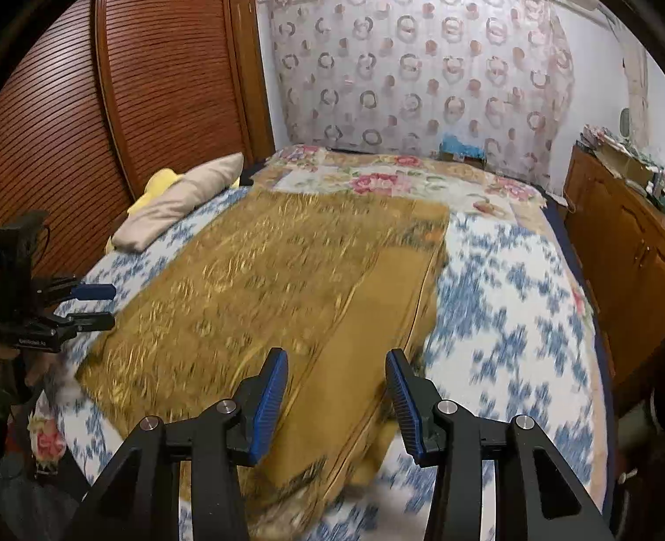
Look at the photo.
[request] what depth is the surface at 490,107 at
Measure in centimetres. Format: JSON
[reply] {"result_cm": 139.0}
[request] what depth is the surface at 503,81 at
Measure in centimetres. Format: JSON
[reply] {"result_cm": 122.6}
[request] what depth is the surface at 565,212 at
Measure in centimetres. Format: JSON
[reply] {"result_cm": 127.8}
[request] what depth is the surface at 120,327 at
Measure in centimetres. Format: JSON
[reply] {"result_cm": 24.3}
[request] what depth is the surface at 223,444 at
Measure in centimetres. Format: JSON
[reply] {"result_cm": 5.9}
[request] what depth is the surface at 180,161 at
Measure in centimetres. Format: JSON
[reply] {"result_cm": 101.8}
